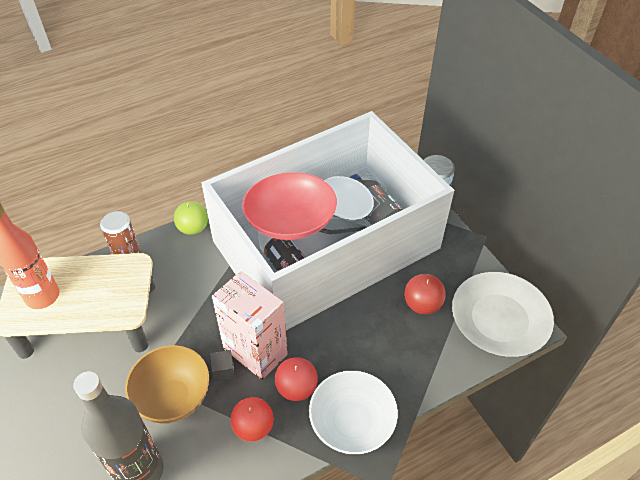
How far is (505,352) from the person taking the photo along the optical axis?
1127 millimetres

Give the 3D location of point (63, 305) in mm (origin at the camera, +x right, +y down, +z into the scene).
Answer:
(-441, 113, 1104)

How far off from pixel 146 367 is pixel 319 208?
1.379 ft

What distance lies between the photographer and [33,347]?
45.22 inches

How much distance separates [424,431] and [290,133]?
1.328 meters

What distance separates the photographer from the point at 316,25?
3114 mm

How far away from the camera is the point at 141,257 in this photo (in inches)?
46.08

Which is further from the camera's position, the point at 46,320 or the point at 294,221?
the point at 294,221

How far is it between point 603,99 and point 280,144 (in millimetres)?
1684

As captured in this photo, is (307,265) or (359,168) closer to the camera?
(307,265)

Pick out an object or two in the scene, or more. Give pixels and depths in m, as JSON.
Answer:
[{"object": "can", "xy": [119, 233], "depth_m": 1.154}, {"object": "bowl", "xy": [353, 412], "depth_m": 1.071}]

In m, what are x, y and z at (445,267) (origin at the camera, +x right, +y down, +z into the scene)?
(0.248, 0.054, 1.267)

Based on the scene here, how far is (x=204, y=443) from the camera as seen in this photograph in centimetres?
104.1

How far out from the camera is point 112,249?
1190 mm

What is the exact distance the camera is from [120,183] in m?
2.439

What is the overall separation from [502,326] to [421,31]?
7.344ft

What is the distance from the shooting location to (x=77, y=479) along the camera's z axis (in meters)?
1.004

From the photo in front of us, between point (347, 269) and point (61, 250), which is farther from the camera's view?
point (61, 250)
